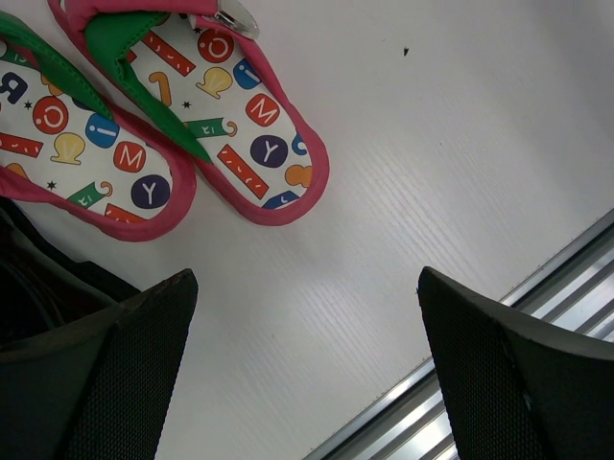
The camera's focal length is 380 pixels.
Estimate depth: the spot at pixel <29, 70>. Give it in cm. Approximately 25.7 cm.
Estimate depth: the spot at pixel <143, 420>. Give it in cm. Approximately 10.2 cm.
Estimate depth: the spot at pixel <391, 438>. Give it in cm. Approximately 32.6 cm.
